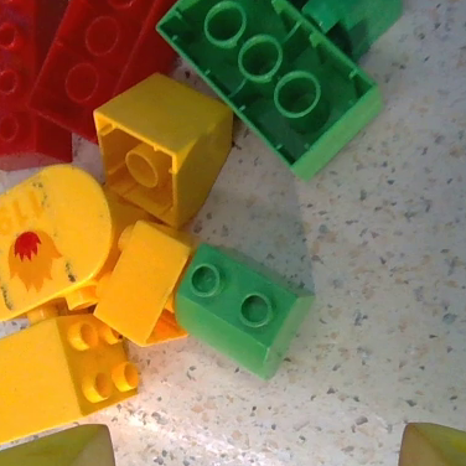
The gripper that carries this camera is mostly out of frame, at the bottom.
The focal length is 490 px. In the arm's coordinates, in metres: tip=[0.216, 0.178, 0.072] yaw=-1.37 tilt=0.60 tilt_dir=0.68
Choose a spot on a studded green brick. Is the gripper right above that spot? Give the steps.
Studded green brick: at (244, 307)
Going straight down, the gripper lands at: (315, 390)
Error right in the picture ≈ -0.013 m
Error up in the picture ≈ 0.027 m
Picture right, in the arm's axes = (cos(yaw), sin(yaw)) = (cos(-1.37), sin(-1.37)) = (0.199, -0.980)
Picture up, in the arm's axes = (-sin(yaw), cos(yaw)) = (0.980, 0.199)
Move = error right × picture right + error up × picture up = -0.013 × (0.199, -0.980) + 0.027 × (0.980, 0.199) = (0.024, 0.018) m
Goal = tip + move = (0.216, 0.178) + (0.024, 0.018) = (0.240, 0.196) m
Length of the move = √(0.024² + 0.018²) = 0.030 m
Lined up (within 0.02 m)? 0.030 ≥ 0.02, so no
